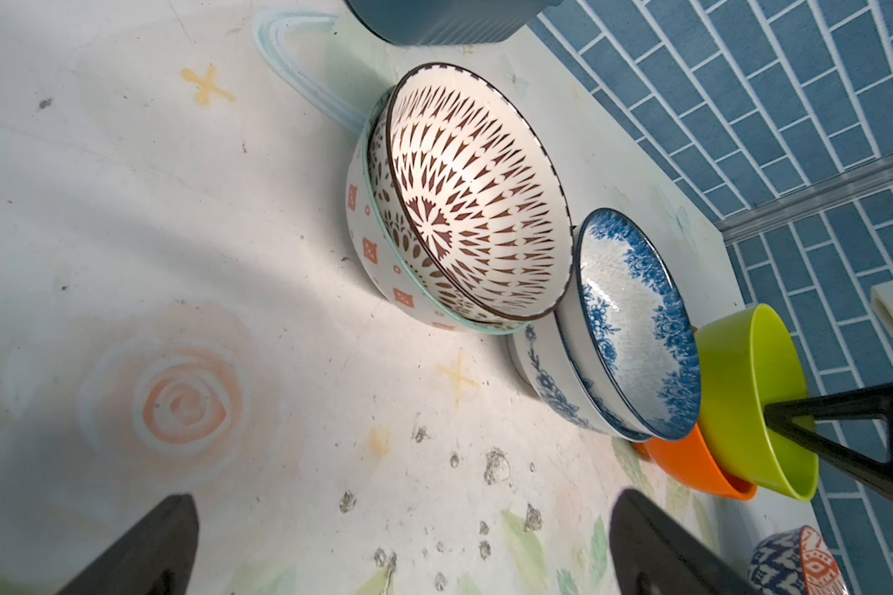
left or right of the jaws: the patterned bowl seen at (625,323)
right
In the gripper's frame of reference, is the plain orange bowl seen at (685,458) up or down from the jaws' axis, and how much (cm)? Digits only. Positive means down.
14.2
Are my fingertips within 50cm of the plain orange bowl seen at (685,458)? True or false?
true
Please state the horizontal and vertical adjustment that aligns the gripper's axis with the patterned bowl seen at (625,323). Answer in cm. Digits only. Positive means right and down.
[14.9, 7.8]
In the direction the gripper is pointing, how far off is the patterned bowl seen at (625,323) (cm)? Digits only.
17.2
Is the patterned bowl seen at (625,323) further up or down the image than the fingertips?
up
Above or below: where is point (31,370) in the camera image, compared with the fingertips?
above
